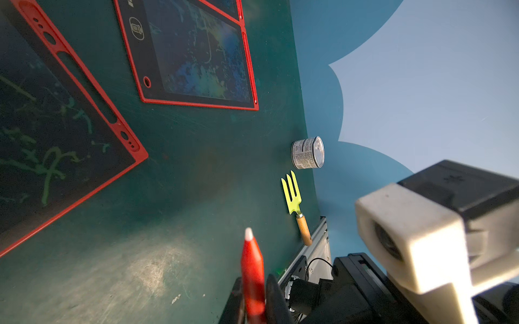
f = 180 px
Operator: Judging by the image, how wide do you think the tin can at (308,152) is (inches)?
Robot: 3.4 inches
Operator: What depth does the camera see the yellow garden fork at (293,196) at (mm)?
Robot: 456 millimetres
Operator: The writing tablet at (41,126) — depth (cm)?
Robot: 14.1 centimetres
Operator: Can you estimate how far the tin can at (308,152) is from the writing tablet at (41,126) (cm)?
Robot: 41.3 centimetres
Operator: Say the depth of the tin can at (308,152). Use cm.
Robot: 43.4 centimetres
